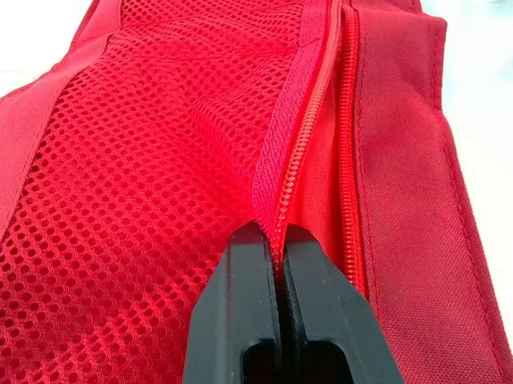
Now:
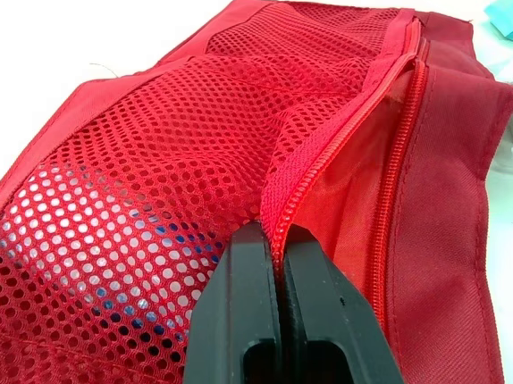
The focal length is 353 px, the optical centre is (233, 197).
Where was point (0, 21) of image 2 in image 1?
out of view
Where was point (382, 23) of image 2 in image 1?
out of view
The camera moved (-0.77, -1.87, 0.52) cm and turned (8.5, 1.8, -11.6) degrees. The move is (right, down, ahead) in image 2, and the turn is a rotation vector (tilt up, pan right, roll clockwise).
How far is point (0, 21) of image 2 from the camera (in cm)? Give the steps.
In image 1: out of view, so can't triangulate
Depth ≈ 22.0 cm
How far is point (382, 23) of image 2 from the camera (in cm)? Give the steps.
In image 1: out of view, so can't triangulate
Depth ≈ 20.3 cm
